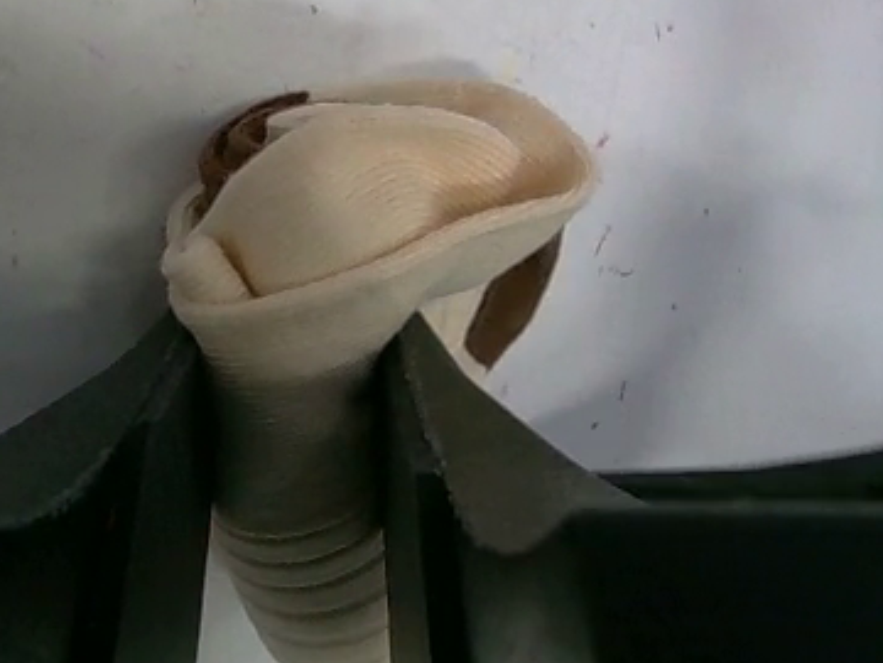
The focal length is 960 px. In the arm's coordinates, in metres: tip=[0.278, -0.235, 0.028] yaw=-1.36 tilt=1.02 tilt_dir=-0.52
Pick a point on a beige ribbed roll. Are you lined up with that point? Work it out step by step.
Beige ribbed roll: pixel (386, 200)
Going straight down, the gripper lands at: (222, 289)
Error right in the picture ≈ -0.013 m, ignoring height (the point only appears right of the landing spot because of the viewpoint)
Error up in the picture ≈ 0.023 m
Picture right, in the arm's axes = (cos(yaw), sin(yaw)) = (cos(-1.36), sin(-1.36)) = (0.209, -0.978)
Picture up, in the arm's axes = (-sin(yaw), cos(yaw)) = (0.978, 0.209)
Move = error right * picture right + error up * picture up = -0.013 * (0.209, -0.978) + 0.023 * (0.978, 0.209) = (0.020, 0.018) m
Goal = tip + move = (0.278, -0.235) + (0.020, 0.018) = (0.298, -0.217) m
Length of the move = sqrt(0.020^2 + 0.018^2) = 0.027 m
Lined up (within 0.02 m)? 0.027 >= 0.02, so no
